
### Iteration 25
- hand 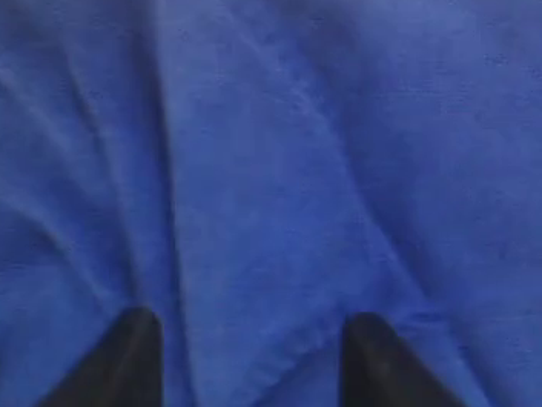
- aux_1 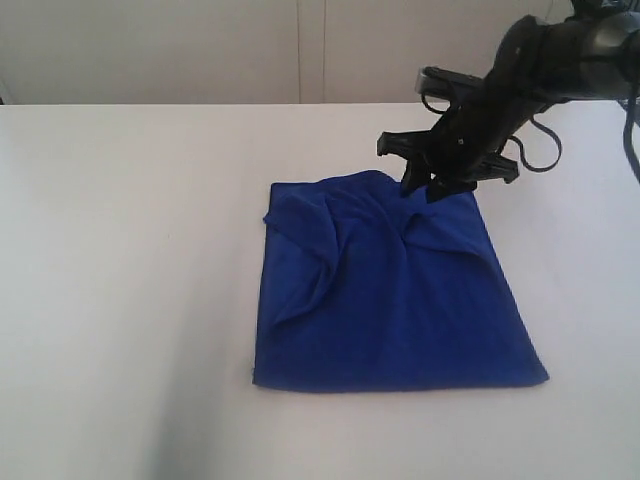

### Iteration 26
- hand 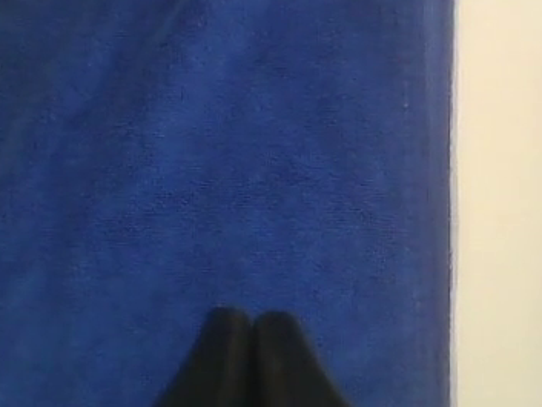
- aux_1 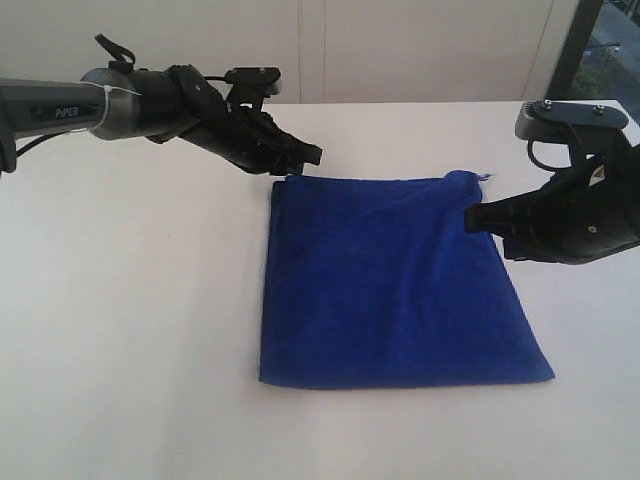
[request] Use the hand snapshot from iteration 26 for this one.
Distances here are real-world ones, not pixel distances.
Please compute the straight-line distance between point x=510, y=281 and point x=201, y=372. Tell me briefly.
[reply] About 6.0 inches, straight-line.

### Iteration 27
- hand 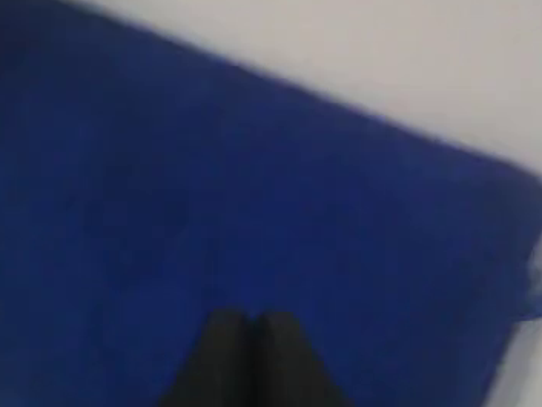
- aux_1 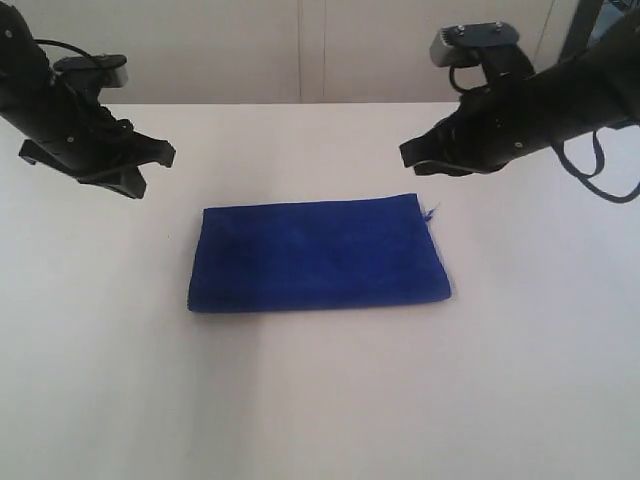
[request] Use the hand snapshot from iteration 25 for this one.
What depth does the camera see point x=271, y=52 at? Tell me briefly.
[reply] About 6.8 inches.
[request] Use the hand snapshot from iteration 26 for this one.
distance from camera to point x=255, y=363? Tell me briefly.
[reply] Depth: 3.9 inches.
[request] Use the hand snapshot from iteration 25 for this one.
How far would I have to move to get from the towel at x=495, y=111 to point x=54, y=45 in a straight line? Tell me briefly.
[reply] Close to 4.3 inches.
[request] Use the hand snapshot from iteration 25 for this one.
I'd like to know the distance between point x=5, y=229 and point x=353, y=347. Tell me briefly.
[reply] Somewhere around 4.7 inches.
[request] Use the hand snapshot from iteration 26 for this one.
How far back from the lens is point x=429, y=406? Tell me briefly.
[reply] Looks like 8.2 inches.
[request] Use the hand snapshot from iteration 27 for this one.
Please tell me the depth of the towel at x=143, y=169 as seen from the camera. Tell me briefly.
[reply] That's 11.3 inches.
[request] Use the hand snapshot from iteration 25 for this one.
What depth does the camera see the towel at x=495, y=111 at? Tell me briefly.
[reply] Around 6.6 inches.
